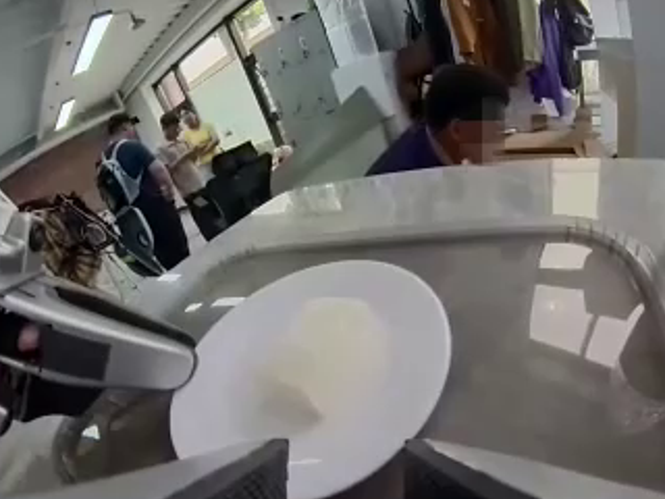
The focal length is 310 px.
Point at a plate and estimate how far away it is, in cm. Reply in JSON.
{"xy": [217, 410], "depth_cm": 15.9}
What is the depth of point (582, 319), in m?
0.133
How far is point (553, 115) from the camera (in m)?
1.871
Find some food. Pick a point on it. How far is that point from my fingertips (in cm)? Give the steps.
Where the fingertips would meet: pixel (319, 434), depth ~ 10.7 cm
Food: pixel (327, 358), depth ~ 17.1 cm
Forward = object depth - fingertip depth = 17.1 - 10.7 = 6.4 cm
Right of the fingertips ~ 0.1 cm
Down from the fingertips ~ -1.3 cm
Total distance = sqrt(forward**2 + right**2 + down**2) = sqrt(6.4**2 + 0.1**2 + (-1.3)**2) = 6.5 cm
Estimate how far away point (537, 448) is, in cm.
9.9
